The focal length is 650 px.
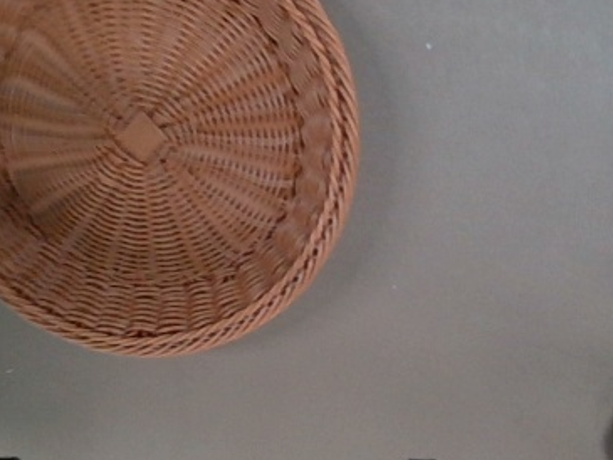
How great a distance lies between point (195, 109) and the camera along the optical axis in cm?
44.0

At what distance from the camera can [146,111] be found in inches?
17.46

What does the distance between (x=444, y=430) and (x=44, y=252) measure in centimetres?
33.6

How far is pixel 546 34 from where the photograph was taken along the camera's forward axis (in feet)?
1.422

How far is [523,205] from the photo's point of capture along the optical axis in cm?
46.4

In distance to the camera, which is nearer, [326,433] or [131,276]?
[131,276]

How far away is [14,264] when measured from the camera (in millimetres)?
453

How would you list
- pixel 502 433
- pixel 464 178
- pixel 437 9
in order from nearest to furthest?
1. pixel 437 9
2. pixel 464 178
3. pixel 502 433

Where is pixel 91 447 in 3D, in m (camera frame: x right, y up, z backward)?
(-0.183, -0.185, -0.535)

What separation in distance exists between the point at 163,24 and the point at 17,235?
7.24 inches

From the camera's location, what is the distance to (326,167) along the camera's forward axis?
414 millimetres

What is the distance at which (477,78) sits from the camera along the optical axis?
1.450 feet

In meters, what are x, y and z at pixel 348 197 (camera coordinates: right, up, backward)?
(0.025, 0.020, -0.409)

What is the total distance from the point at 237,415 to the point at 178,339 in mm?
112

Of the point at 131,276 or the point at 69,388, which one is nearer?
the point at 131,276

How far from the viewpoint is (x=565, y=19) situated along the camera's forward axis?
431 millimetres

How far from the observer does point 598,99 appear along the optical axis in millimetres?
443

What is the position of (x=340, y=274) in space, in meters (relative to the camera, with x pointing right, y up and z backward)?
(0.024, -0.033, -0.483)

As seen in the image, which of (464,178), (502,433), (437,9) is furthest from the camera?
(502,433)

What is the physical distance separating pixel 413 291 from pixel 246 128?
0.171 m

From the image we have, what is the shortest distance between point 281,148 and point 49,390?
0.925 ft

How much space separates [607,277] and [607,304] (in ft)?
0.068

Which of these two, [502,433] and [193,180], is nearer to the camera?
[193,180]
